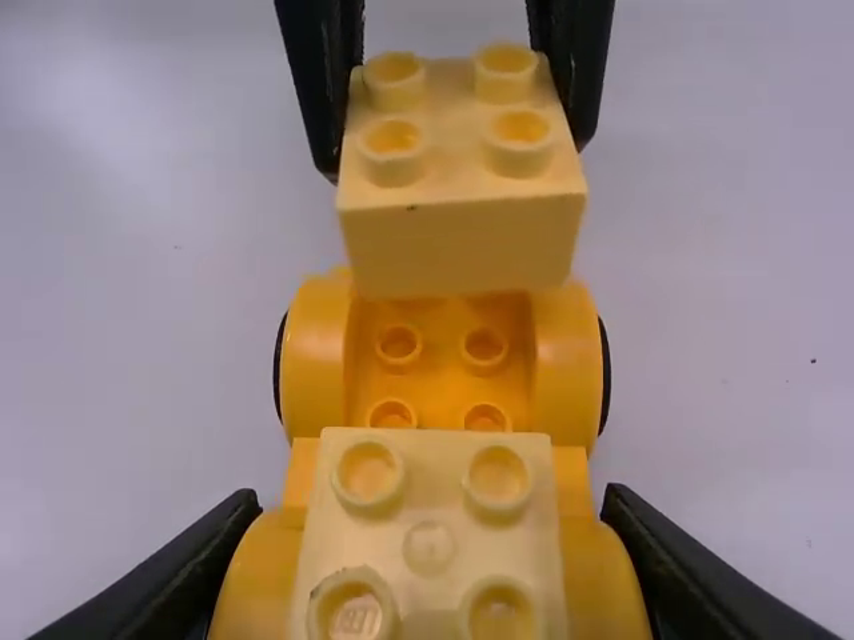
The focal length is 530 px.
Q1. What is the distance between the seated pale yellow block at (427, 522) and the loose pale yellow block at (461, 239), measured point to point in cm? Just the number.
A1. 3.7

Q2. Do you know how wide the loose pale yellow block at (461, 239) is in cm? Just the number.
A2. 3.2

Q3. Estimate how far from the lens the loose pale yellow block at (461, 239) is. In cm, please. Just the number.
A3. 7.1

